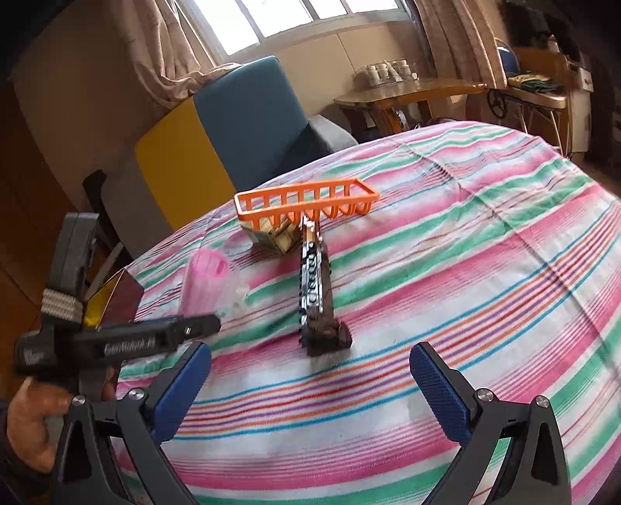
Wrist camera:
Are the camera and the point at (364, 77) more than 17 inches apart?
yes
The point at (361, 443) and the point at (110, 233): which is further from the camera?
the point at (110, 233)
I want to know how far the point at (450, 90) is from the camera.
~19.9 inches
Estimate the distance between the camera and the point at (300, 97).
~37.1 inches
